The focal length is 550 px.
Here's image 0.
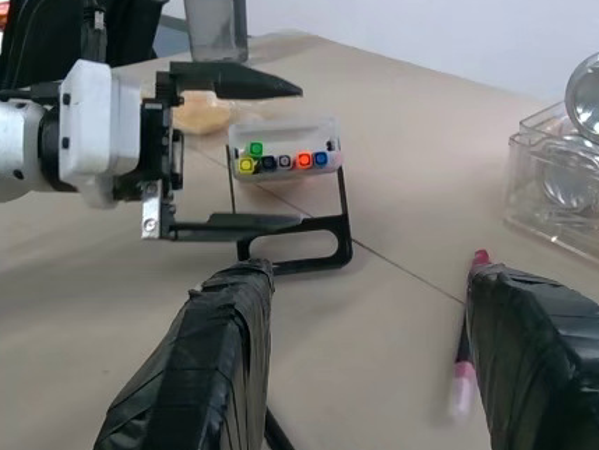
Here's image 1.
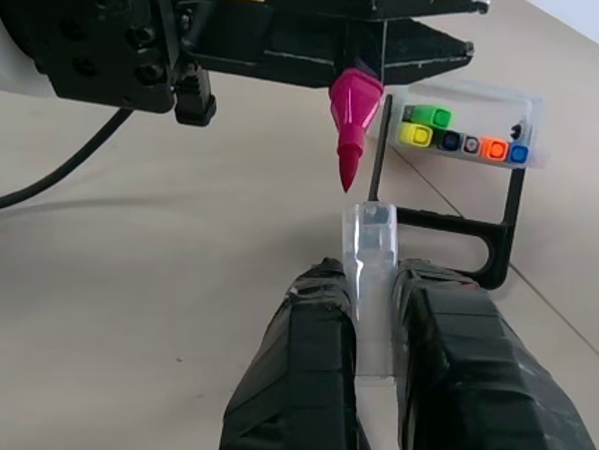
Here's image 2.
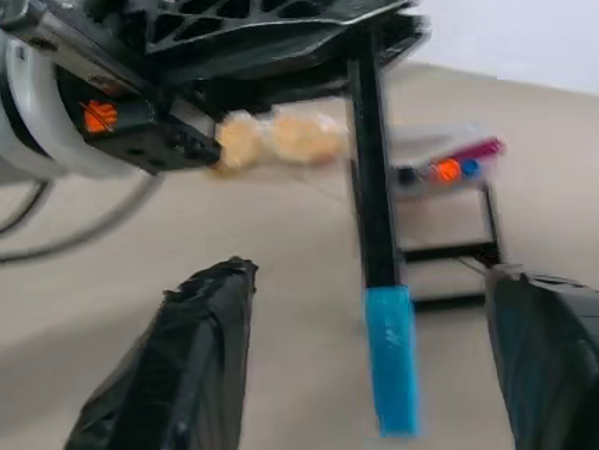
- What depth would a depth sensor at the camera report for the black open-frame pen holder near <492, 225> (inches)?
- 12.5 in
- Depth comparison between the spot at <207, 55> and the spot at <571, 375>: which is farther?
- the spot at <207, 55>
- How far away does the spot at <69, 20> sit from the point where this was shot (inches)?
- 5.0 in
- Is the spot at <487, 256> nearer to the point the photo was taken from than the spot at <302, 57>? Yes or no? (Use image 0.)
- yes
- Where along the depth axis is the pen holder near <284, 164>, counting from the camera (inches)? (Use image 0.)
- 14.6 in
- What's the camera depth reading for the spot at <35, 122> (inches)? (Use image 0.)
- 11.8 in
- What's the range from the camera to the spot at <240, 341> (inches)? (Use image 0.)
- 2.8 in
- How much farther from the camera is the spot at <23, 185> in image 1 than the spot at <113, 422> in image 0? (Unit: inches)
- 9.0 in
